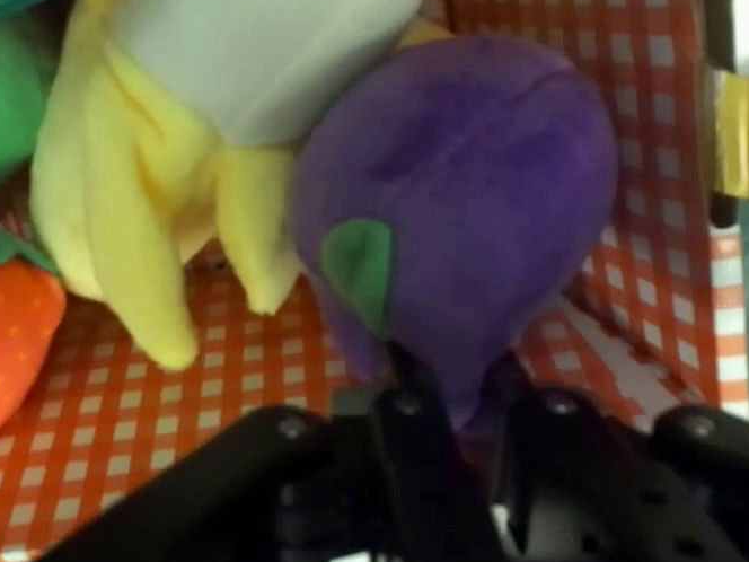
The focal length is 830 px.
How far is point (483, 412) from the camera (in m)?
0.146
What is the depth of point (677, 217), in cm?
16.1
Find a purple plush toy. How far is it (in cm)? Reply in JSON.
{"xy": [452, 190], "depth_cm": 13.8}
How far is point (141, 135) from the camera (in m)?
0.166
